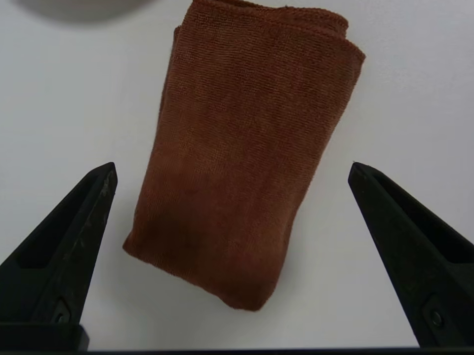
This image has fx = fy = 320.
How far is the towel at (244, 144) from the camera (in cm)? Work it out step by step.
Physical size ≈ 9.3 cm
Endpoints: (159, 111), (314, 172)
Apparent size = √((314 − 159)² + (172 − 111)²) = 167 px
Depth = focal length × physical size / apparent size = 320 × 9.3 / 167 = 17.8 cm
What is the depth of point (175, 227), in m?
0.185
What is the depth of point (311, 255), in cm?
20.5
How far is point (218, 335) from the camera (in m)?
0.239
